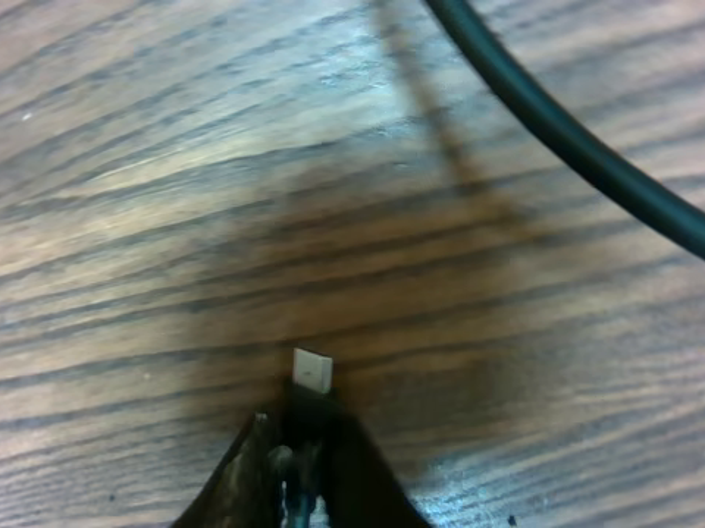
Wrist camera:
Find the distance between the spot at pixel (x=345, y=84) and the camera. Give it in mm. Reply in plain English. The distance from the camera to the spot at pixel (x=345, y=84) is 90 mm.
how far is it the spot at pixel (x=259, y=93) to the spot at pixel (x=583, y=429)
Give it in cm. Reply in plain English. A string stretched from the spot at pixel (x=259, y=93) to the spot at pixel (x=583, y=429) would measure 9.2 cm.
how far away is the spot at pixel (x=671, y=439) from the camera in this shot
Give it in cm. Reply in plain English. Measured from the camera, the spot at pixel (x=671, y=439) is 9.8 cm away.
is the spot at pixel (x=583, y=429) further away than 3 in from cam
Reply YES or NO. YES
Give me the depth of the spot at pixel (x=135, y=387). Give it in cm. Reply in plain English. The distance between the lens and the spot at pixel (x=135, y=387) is 10.0 cm.
